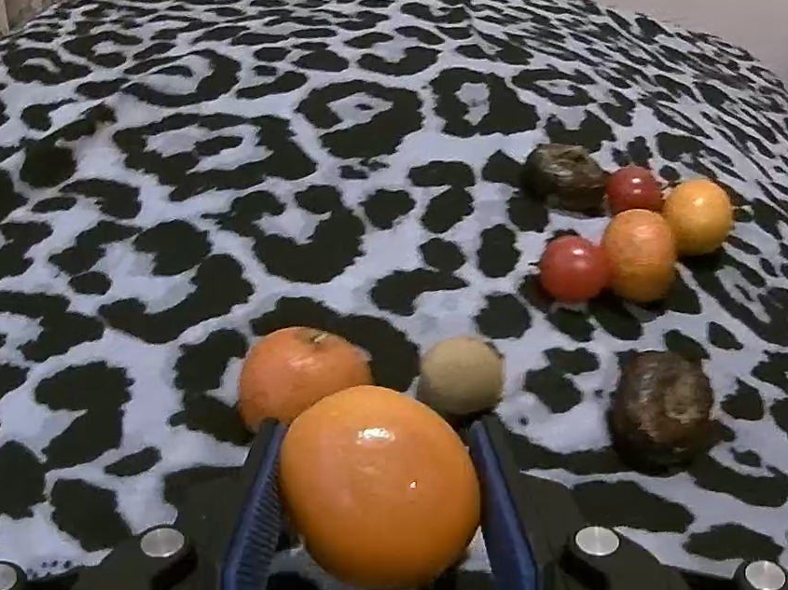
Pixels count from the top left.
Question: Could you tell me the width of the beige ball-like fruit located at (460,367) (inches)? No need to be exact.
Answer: Approximately 1 inch.

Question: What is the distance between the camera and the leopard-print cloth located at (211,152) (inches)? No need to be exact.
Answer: Approximately 10 inches.

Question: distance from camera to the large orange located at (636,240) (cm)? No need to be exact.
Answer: Approximately 22 centimetres.

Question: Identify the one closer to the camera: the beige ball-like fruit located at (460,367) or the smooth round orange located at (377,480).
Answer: The smooth round orange.

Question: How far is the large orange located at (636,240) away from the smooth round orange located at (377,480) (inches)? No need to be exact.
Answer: Approximately 7 inches.

